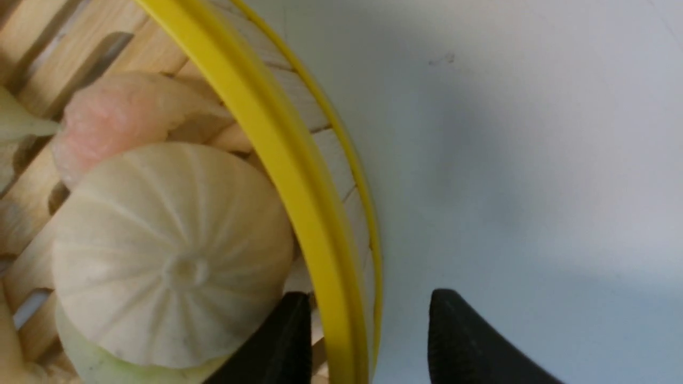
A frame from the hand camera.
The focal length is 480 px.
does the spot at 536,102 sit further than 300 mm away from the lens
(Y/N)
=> N
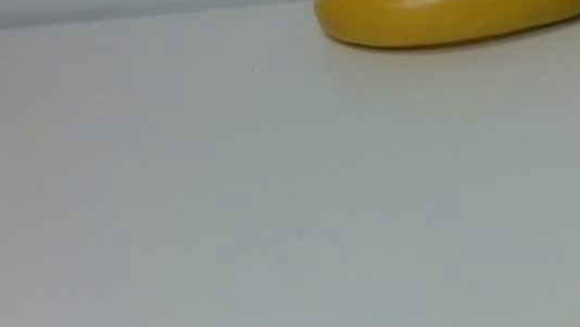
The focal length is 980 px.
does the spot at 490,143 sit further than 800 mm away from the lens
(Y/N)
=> N
